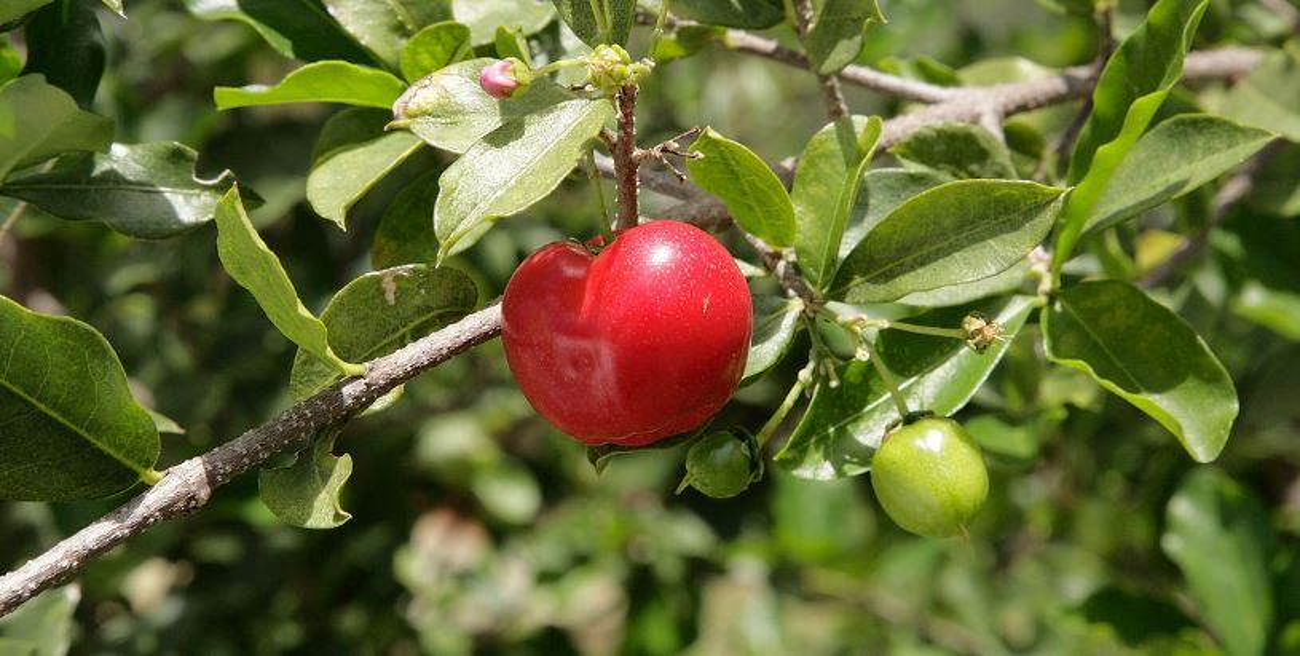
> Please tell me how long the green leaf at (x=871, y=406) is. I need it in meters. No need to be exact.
0.03 m.
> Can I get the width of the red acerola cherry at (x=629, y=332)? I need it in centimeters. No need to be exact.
2 cm.
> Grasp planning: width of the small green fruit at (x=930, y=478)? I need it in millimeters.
10 mm.
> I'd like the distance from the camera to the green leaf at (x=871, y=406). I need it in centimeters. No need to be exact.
18 cm.
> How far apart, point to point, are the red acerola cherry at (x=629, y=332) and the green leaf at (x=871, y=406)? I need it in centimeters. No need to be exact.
4 cm.
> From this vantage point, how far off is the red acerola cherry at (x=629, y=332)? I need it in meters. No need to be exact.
0.16 m.
